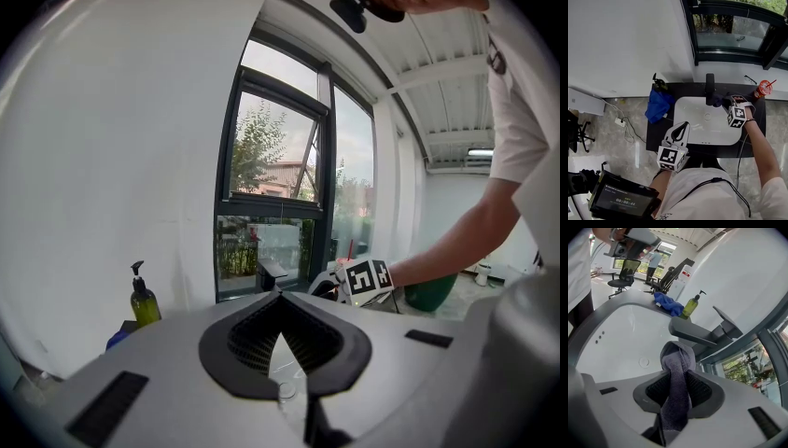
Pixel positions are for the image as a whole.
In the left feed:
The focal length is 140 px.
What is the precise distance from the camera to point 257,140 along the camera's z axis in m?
0.788

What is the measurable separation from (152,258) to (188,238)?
0.127m

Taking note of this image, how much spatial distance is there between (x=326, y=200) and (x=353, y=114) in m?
1.262

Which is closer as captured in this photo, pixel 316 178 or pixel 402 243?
pixel 316 178

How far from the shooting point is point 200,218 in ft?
1.265

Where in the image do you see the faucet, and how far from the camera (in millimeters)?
(269, 270), 303 millimeters

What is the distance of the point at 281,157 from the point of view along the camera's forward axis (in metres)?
0.887

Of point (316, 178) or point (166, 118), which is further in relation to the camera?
point (316, 178)

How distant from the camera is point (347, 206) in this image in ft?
4.538

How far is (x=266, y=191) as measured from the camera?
0.856 m

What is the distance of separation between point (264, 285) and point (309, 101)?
1186mm

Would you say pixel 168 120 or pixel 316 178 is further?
pixel 316 178

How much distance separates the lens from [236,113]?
0.625m

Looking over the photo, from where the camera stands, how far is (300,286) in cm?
107.3

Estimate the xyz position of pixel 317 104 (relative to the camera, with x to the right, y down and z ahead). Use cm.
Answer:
(27.9, -90.6, 85.7)

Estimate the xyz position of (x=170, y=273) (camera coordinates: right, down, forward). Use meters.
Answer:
(-0.334, 0.149, 0.351)

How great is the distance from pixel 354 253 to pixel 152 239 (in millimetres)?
1846

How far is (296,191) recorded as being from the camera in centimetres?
96.8
